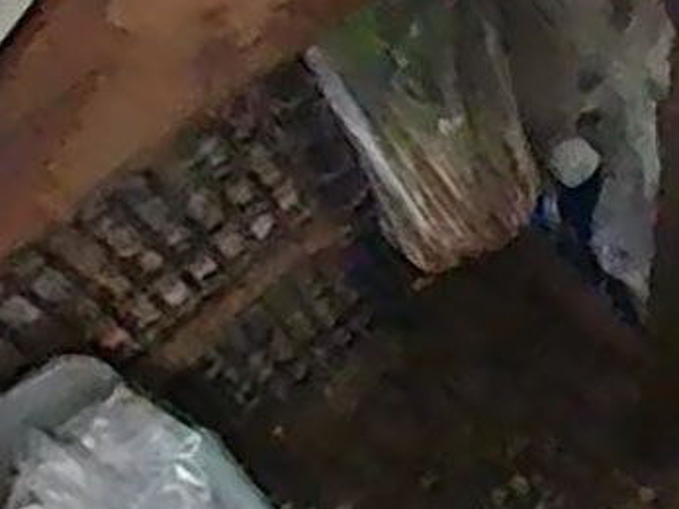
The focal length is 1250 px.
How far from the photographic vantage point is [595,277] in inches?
38.00

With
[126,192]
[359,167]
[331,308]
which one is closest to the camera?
[126,192]

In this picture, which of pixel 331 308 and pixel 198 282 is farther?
pixel 331 308

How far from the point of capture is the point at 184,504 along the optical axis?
685 mm

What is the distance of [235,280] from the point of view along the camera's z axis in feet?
2.72

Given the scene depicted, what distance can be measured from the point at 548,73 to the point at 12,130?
1.424ft

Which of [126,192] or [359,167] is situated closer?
[126,192]

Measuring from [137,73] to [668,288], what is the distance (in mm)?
488

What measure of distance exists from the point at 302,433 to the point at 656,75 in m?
0.38

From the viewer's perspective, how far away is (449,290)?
3.230 ft

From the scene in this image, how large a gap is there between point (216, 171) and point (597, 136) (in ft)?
0.93

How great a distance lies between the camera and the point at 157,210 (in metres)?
0.76

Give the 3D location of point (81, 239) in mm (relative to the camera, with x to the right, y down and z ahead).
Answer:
(-127, -6, 692)

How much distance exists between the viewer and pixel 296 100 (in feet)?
2.44

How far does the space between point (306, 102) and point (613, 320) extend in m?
0.34

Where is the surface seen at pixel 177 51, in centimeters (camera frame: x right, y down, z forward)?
(-7.1, -9.3, 62.5)

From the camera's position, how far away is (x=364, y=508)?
97.2 cm

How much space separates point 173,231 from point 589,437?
372 mm

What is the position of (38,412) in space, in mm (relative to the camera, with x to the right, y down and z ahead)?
(-159, 88, 736)

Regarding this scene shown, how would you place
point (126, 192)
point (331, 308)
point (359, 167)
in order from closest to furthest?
point (126, 192)
point (359, 167)
point (331, 308)

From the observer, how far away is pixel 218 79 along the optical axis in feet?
2.04

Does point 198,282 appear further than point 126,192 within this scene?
Yes

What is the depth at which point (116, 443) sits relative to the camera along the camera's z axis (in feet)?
2.27
